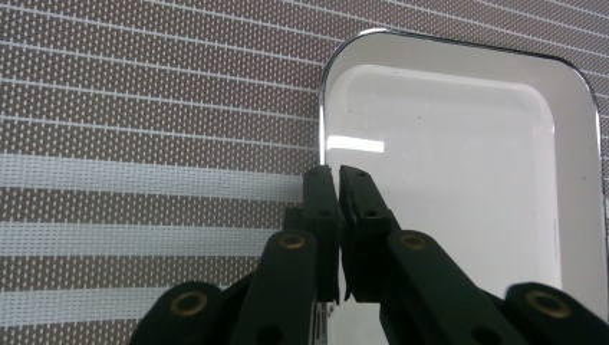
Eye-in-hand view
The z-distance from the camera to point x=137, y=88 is 117 millimetres.
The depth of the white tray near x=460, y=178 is 154 millimetres.
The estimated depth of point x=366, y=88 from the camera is 142 millimetres.
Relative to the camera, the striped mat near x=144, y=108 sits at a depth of 117 millimetres.
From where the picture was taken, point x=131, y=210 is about 114 millimetres away.
